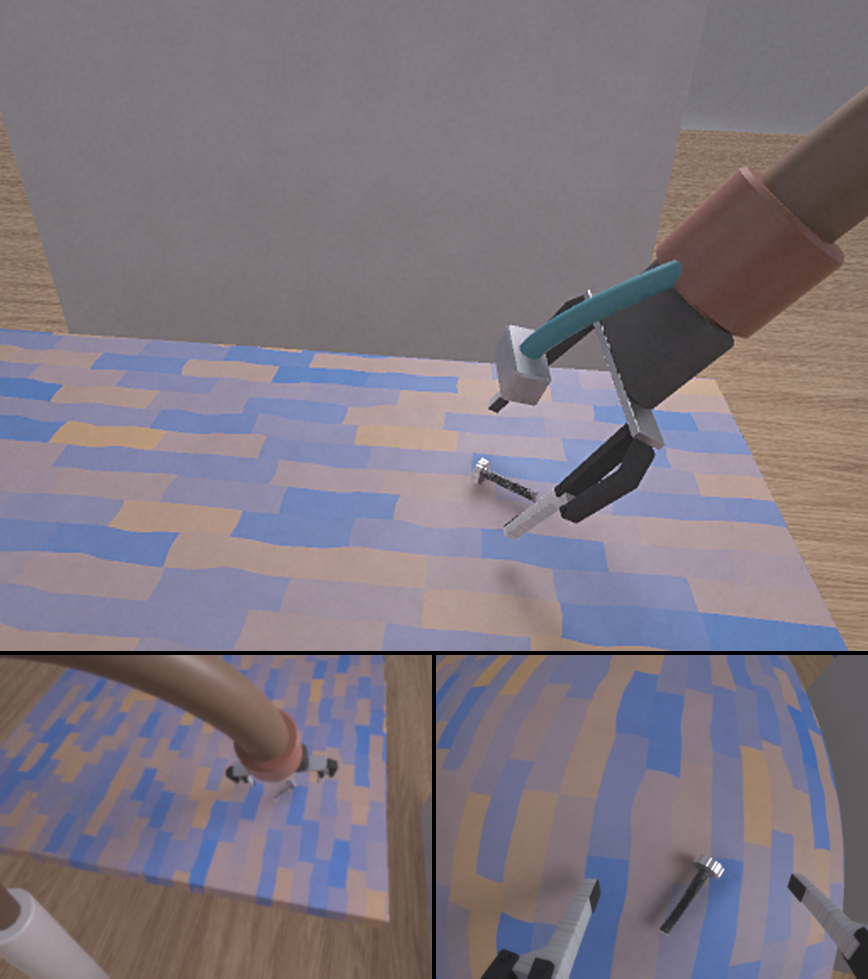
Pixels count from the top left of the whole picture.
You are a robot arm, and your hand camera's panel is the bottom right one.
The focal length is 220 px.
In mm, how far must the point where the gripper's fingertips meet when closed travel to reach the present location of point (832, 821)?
169

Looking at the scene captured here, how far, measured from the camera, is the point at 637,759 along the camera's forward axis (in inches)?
5.90

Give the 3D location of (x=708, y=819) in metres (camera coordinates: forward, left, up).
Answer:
(0.145, -0.039, -0.002)

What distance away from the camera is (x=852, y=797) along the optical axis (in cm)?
39.7

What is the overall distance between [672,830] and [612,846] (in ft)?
0.130

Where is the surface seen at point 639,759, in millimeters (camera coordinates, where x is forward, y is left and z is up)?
(150, 9, 41)

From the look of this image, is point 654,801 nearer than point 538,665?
Yes

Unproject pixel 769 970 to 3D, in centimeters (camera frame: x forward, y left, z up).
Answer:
(11.9, -9.0, -11.9)

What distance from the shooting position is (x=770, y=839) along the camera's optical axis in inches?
5.83

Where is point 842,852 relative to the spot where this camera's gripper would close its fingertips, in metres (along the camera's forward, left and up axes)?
(0.052, -0.168, 0.001)

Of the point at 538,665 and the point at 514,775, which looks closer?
the point at 514,775

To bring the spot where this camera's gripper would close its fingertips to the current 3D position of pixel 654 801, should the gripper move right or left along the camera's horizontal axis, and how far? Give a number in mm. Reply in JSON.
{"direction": "left", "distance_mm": 25}

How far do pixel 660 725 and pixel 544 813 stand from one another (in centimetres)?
10.9

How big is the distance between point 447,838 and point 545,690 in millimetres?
151

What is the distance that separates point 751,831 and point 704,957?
9.6cm

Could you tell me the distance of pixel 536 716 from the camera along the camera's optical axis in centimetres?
14.9

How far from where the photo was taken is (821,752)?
0.190 metres

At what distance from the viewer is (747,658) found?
0.724ft

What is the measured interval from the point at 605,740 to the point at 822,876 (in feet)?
0.714

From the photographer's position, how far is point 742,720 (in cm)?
17.8

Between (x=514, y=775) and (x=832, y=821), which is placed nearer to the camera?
(x=514, y=775)

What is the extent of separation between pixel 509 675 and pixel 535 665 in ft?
0.102

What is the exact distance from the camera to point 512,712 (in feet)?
0.485

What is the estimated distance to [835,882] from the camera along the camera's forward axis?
0.484 ft
